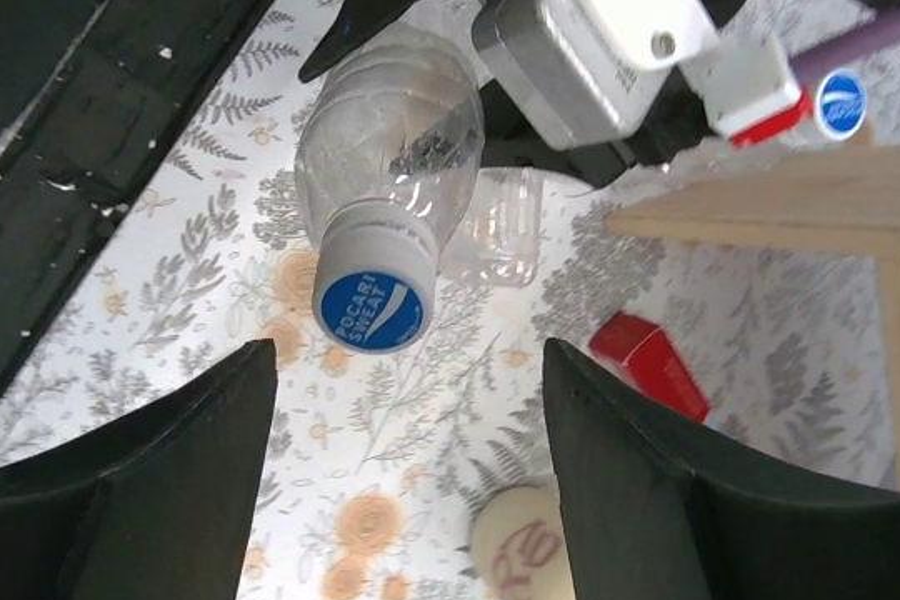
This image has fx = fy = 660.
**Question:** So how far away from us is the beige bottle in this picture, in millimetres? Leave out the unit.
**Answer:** 413

